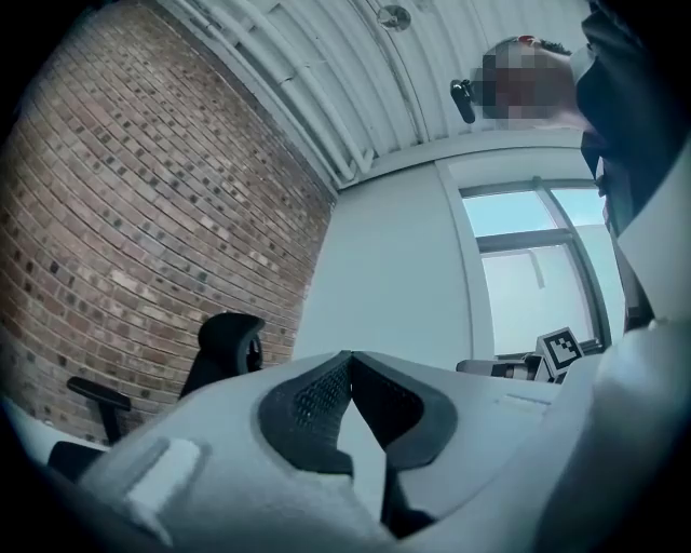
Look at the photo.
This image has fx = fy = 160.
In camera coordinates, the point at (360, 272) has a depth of 1052 mm.
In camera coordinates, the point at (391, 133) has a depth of 1196 mm.
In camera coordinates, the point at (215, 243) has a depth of 642 mm.
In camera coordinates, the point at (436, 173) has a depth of 1166 mm.
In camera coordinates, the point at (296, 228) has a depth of 1119 mm.
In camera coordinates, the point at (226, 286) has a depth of 678 mm.
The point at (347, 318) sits 937 mm from the camera.
